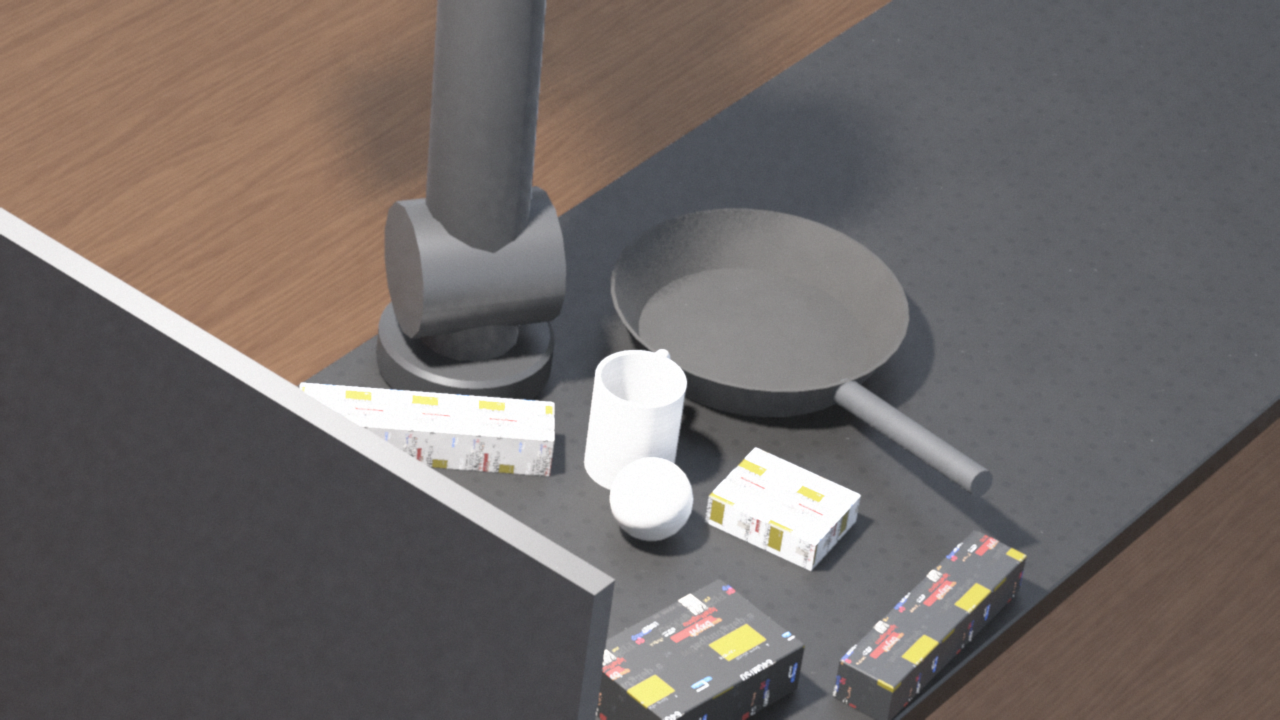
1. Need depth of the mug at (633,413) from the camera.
318 centimetres
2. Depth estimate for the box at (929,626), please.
308 centimetres
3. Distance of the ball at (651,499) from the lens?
314 centimetres
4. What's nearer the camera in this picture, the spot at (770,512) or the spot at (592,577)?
The spot at (592,577)
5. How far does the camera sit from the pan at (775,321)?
341 centimetres
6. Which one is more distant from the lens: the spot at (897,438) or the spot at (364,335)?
The spot at (364,335)
